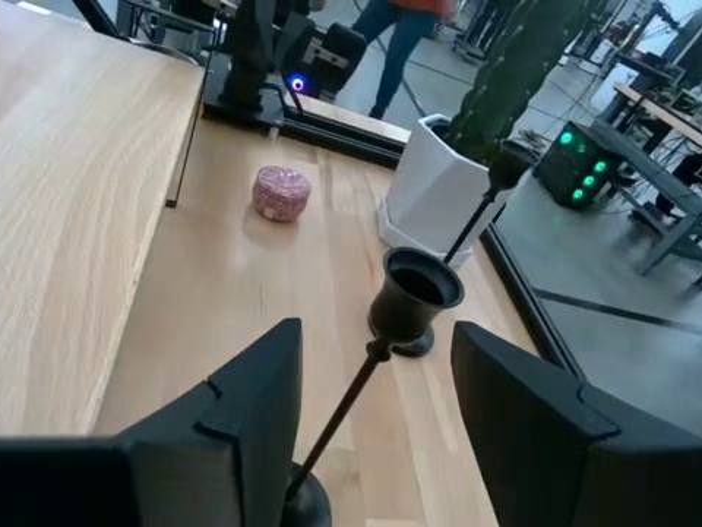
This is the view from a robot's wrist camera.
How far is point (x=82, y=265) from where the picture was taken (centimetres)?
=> Somewhere near 19.0 centimetres.
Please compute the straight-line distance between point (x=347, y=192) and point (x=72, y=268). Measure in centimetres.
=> Around 47.3 centimetres, point to point.
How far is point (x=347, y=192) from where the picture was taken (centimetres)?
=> I'd estimate 63.6 centimetres.
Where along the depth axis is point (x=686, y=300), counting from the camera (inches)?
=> Roughly 120.3 inches from the viewpoint.
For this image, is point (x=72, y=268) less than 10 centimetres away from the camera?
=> no
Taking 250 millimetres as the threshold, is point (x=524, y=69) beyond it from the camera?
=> yes
